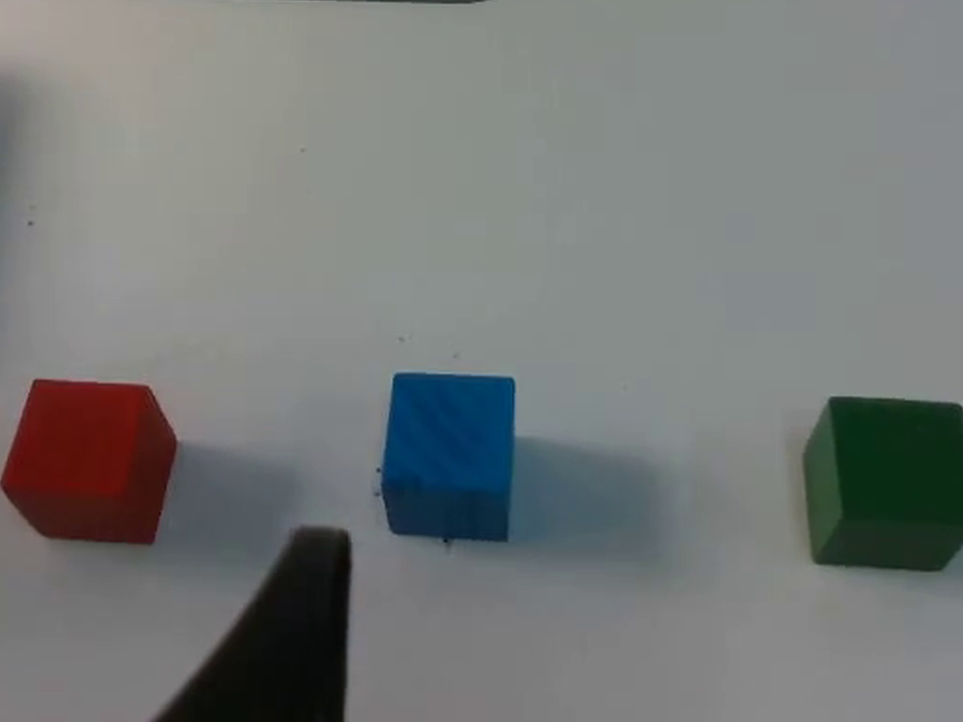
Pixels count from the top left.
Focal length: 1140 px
<question>narrower than 3 centimetres, the blue cube located at (453, 455)?</question>
<answer>no</answer>
<question>How far does the green cube located at (894, 479) lie from the point of view of this shot?</question>
<answer>41.5 centimetres</answer>
